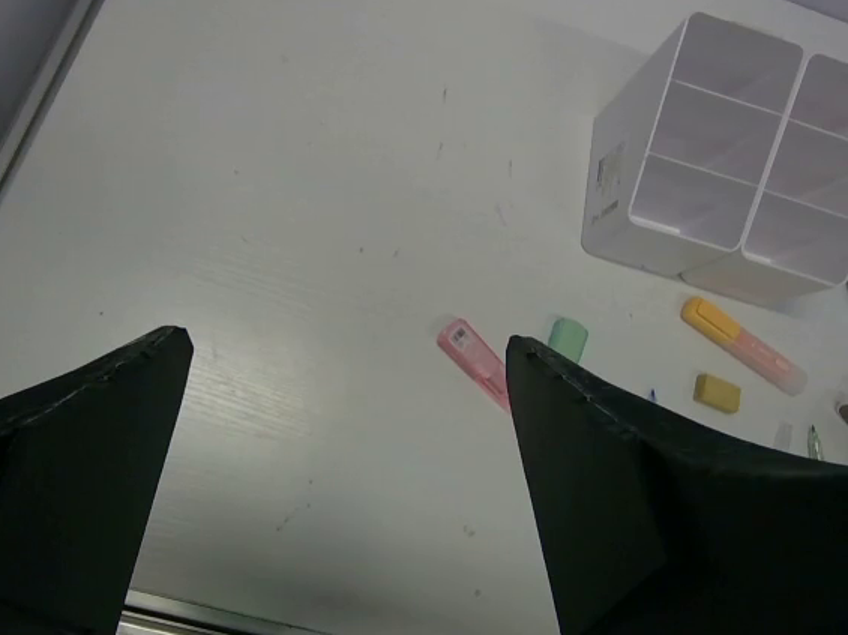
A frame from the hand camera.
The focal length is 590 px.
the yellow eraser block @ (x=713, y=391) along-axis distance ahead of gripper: 6 inches
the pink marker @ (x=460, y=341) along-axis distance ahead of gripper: 6 inches
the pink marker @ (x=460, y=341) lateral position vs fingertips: right 3 inches
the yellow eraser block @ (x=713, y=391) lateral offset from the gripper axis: right 11 inches
